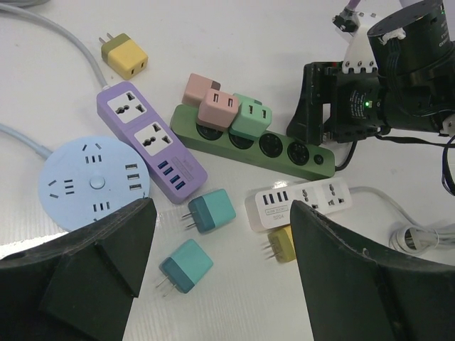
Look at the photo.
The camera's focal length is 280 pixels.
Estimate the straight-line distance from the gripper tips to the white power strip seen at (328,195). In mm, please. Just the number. 286
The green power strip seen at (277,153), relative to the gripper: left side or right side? right
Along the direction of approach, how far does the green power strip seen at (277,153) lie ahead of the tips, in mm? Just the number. 185
